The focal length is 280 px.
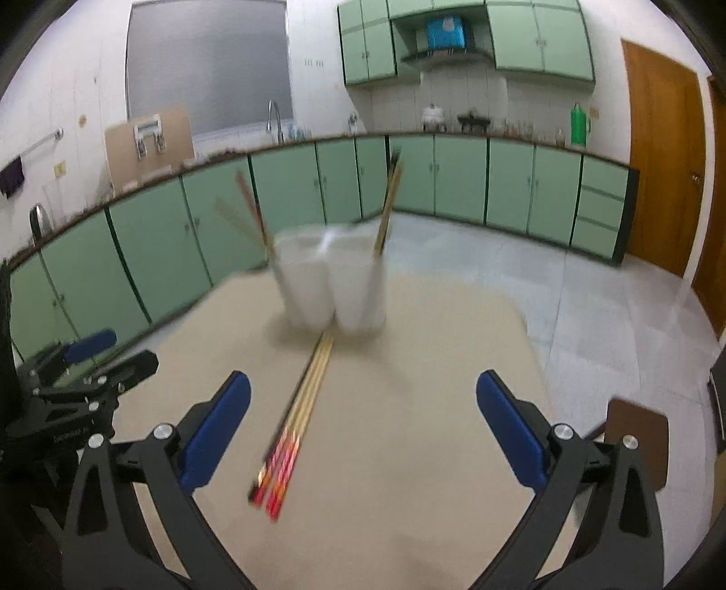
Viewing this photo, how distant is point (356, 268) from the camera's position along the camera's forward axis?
31.2 cm

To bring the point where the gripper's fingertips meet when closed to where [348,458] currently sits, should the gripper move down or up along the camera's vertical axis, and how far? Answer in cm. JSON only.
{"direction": "down", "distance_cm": 11.3}

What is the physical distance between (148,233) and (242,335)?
120.6 centimetres

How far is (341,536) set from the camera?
162mm

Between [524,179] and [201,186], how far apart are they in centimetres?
210.4

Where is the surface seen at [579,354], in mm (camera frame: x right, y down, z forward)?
(900, 238, 886)

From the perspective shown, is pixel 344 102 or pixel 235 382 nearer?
pixel 235 382

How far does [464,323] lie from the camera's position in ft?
1.227

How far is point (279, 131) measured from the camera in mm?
1848

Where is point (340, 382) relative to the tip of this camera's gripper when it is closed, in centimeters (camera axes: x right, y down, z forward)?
(-2.8, 6.1, 17.8)

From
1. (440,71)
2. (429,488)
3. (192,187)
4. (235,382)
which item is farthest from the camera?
(440,71)

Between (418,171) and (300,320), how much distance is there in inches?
87.53

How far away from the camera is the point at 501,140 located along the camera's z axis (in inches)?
63.36

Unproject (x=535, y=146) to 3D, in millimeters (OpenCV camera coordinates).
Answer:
(1199, -1055, 1464)

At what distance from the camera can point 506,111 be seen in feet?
5.941

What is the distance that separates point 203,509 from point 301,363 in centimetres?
21.5

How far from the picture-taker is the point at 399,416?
0.263 m

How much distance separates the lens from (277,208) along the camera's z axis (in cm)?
165.6

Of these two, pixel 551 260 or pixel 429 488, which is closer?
pixel 429 488

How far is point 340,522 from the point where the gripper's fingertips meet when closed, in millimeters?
156

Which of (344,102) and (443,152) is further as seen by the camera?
(344,102)

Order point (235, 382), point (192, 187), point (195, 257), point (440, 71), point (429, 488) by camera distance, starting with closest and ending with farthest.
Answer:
point (235, 382) < point (429, 488) < point (192, 187) < point (195, 257) < point (440, 71)

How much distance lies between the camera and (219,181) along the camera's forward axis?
1.301m

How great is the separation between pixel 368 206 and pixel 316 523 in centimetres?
236.0

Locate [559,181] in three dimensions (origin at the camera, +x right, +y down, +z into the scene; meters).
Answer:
(1.371, -0.814, 1.467)

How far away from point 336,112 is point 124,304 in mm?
2469

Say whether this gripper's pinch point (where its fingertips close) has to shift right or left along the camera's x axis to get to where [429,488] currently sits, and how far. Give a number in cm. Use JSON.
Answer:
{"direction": "right", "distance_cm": 5.6}
